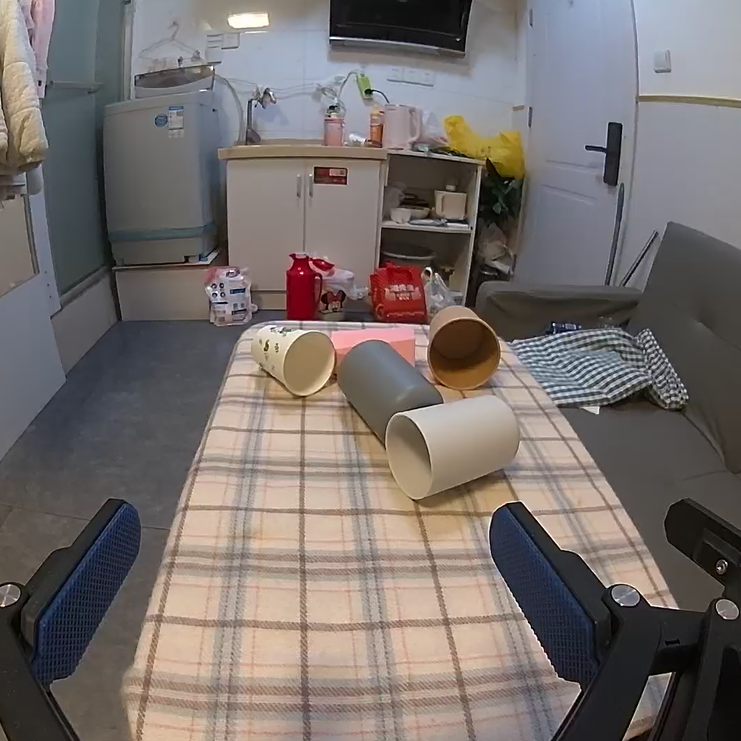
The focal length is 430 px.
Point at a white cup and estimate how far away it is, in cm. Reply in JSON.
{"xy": [296, 356], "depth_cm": 44.8}
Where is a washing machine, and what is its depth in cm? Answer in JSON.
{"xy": [164, 209], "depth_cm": 172.4}
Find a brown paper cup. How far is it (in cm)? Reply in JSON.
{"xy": [462, 354], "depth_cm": 54.7}
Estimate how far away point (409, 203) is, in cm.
203.4
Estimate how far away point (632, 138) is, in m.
1.014
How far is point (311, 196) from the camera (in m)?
1.801
